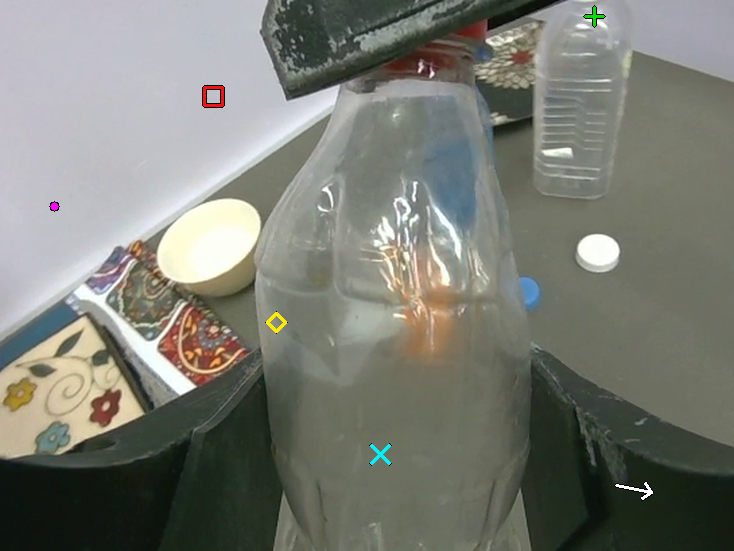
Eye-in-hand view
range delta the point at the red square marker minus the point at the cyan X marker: 23.3 in
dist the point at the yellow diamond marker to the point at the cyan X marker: 1.2 in
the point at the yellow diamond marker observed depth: 3.9 in
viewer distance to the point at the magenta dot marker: 25.2 in
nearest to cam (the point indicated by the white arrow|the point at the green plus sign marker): the point indicated by the white arrow
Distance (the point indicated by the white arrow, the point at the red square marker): 28.2 in
